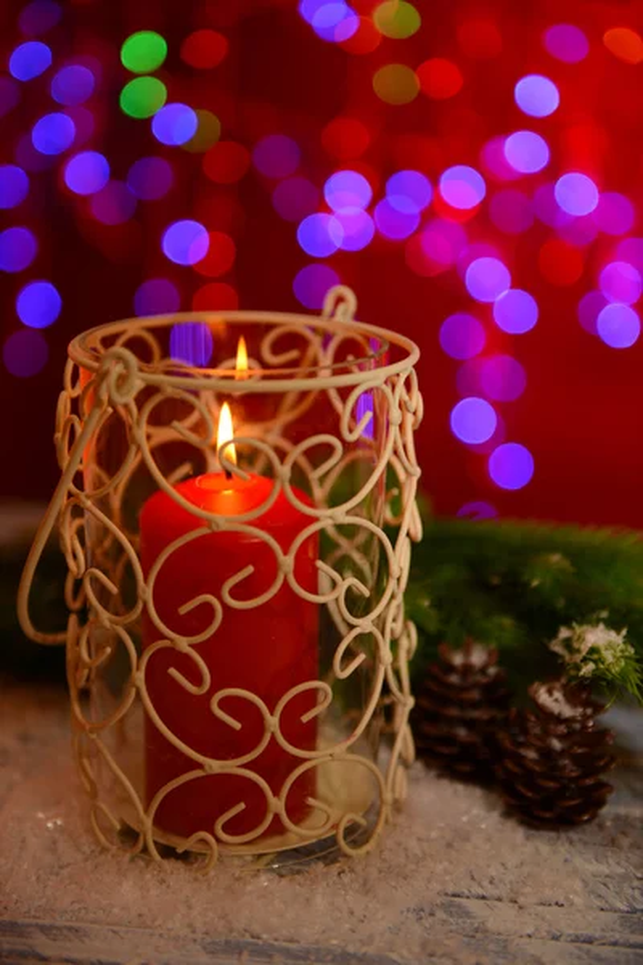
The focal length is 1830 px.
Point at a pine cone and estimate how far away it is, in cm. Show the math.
Pixel: (462, 710)
Endpoints: (452, 772), (471, 640)
Apparent size = √((471 − 452)² + (772 − 640)²) = 133 px
Real size ≈ 4.9 cm
Distance = focal length × real size ÷ apparent size = 1830 × 4.9 ÷ 133 = 67.4 cm
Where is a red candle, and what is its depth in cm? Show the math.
Pixel: (230, 655)
Endpoints: (230, 433), (230, 832)
Apparent size = 832 − 433 = 399 px
Real size ≈ 13.1 cm
Distance = focal length × real size ÷ apparent size = 1830 × 13.1 ÷ 399 = 60.1 cm
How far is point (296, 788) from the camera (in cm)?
61.7
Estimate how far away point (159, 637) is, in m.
0.602
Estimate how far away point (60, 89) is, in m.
0.890
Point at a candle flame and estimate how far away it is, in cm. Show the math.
Pixel: (225, 433)
Endpoints: (224, 402), (235, 465)
Apparent size = √((235 − 224)² + (465 − 402)²) = 64 px
Real size ≈ 2.0 cm
Distance = focal length × real size ÷ apparent size = 1830 × 2.0 ÷ 64 = 57.2 cm
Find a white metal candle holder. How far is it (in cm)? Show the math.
Pixel: (352, 602)
Endpoints: (237, 853), (241, 312)
Apparent size = √((241 − 237)² + (853 − 312)²) = 541 px
Real size ≈ 18.3 cm
Distance = focal length × real size ÷ apparent size = 1830 × 18.3 ÷ 541 = 61.9 cm
